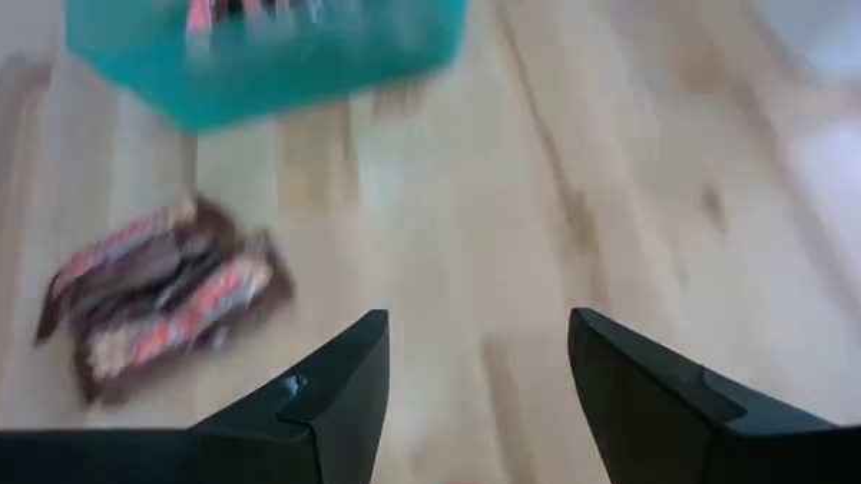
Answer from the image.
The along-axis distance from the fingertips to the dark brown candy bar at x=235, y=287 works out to nine centimetres.
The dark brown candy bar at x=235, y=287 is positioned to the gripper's left.
